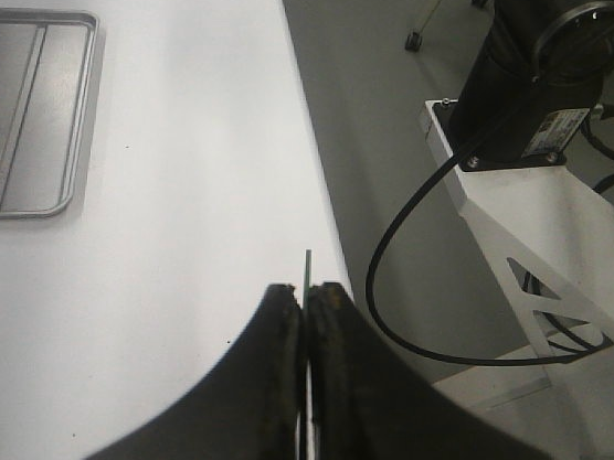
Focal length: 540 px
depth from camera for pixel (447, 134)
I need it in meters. 0.482
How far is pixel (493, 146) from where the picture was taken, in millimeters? 428
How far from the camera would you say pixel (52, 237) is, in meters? 0.357
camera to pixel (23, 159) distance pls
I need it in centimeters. 38.8
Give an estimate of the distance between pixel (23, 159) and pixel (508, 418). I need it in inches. 24.1
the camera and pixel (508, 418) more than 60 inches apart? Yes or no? No.
